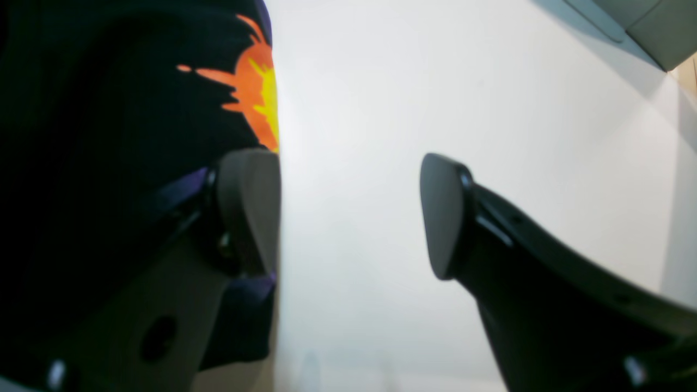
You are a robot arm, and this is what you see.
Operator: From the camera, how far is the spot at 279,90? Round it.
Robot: 9 in
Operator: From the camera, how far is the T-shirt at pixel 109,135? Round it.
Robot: 7 in
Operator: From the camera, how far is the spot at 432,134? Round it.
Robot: 11 in
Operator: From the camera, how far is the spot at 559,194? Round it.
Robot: 12 in
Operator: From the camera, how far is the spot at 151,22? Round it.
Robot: 8 in
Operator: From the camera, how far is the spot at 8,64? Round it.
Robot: 6 in
